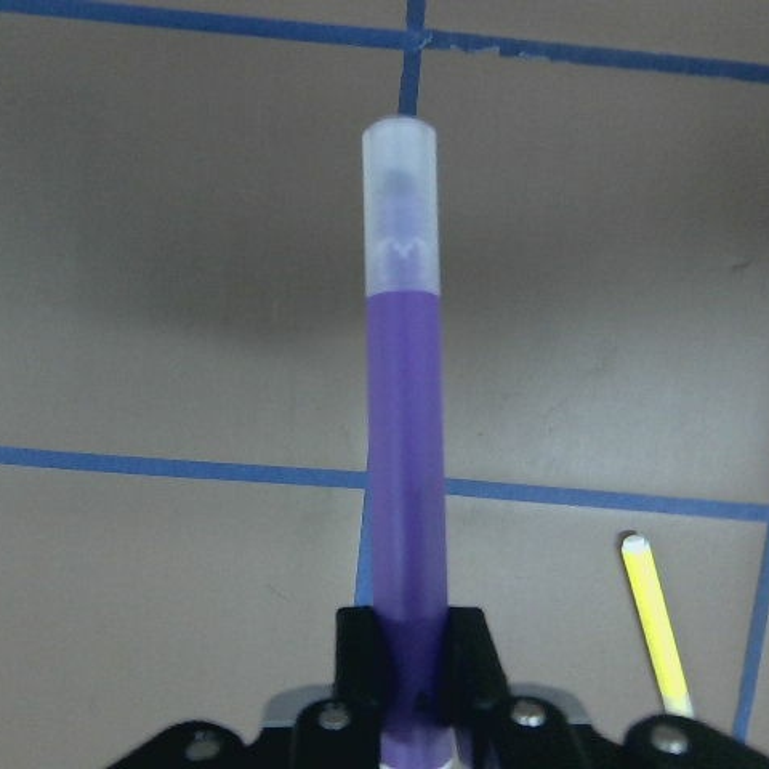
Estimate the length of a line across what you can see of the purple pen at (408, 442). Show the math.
Actual size ≈ 1.5 cm
Opposite edges: (368, 444), (440, 442)
Apparent size = √((440 − 368)² + (444 − 442)²) = 72 px
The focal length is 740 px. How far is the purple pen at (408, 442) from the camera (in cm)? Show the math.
Distance from the camera = focal length × actual size ÷ apparent size = 740 × 1.5 ÷ 72 = 15.4 cm
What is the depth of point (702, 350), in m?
0.42
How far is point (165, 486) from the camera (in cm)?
42.3
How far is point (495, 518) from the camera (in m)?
0.43
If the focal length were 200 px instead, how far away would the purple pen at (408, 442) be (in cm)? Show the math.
Distance from the camera = focal length × actual size ÷ apparent size = 200 × 1.5 ÷ 72 = 4.2 cm
